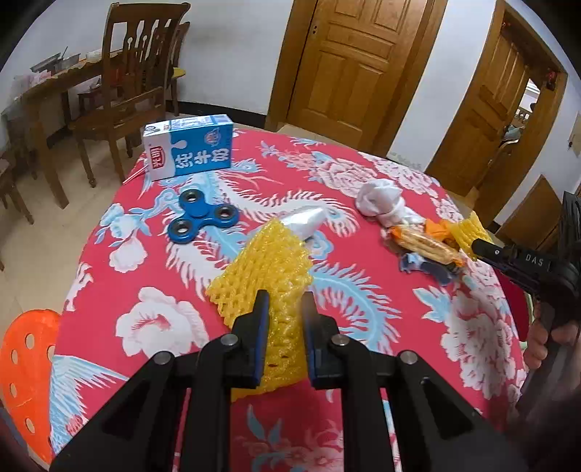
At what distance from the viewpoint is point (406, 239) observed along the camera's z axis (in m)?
0.216

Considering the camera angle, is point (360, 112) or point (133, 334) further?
point (360, 112)

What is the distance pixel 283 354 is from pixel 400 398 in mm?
63

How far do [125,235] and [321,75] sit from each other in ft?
6.171

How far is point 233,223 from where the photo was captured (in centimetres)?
21.0

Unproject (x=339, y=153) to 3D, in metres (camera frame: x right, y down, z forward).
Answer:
(0.093, -0.157, 0.374)

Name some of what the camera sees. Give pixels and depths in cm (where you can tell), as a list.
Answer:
- yellow foam net (269, 261)
- red floral tablecloth (153, 291): 15.3 cm
- silver wrapper (305, 218): 19.2 cm
- blue fidget spinner (203, 220): 20.0 cm
- orange stool (25, 356)
- blue milk carton (189, 147): 22.8 cm

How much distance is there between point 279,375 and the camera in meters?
0.097

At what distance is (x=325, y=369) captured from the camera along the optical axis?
66 millimetres

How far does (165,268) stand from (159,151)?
0.457 ft

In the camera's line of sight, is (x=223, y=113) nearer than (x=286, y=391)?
No

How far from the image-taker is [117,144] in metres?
1.184

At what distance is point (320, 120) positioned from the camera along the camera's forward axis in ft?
5.639

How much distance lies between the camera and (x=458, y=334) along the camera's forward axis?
0.579 feet

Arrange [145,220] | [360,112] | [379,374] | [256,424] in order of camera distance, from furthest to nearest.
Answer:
[360,112]
[145,220]
[256,424]
[379,374]

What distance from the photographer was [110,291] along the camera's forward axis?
141mm

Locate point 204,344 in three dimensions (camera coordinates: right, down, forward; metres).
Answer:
(-0.059, 0.073, 0.138)

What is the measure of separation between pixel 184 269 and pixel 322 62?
1.899 meters
